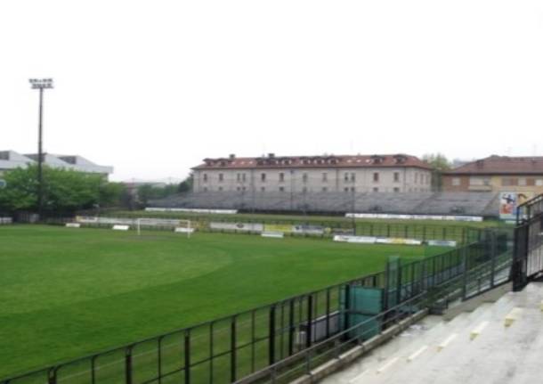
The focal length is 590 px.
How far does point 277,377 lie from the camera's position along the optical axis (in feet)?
41.4

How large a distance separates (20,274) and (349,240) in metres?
29.5

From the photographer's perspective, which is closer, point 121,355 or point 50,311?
point 121,355

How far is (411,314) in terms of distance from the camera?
1844 centimetres

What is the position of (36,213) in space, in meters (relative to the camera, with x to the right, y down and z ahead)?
(-29.65, 2.69, 74.31)

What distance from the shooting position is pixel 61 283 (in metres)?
26.4

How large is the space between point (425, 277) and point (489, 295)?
2496mm

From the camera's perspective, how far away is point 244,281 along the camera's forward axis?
27.9 meters

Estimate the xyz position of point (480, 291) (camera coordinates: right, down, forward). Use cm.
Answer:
(570, 272, 1611)

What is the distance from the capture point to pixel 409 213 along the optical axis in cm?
7844

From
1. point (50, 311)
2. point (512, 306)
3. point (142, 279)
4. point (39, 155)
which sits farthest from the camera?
point (39, 155)

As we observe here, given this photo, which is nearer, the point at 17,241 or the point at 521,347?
the point at 521,347

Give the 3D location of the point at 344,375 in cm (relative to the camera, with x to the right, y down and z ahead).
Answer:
(164, 410, 1318)

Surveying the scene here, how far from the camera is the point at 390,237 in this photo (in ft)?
170

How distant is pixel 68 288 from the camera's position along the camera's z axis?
82.8 feet

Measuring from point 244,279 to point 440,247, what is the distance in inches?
364

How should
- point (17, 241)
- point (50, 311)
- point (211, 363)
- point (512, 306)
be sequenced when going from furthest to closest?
point (17, 241) → point (50, 311) → point (512, 306) → point (211, 363)

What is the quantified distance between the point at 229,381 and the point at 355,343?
4.56 m

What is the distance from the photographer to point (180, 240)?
50188 millimetres

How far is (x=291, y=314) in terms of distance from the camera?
13.7 meters

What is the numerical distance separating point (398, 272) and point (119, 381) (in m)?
9.20

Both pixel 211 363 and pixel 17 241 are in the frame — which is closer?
pixel 211 363

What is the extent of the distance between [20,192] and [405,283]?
64750 mm
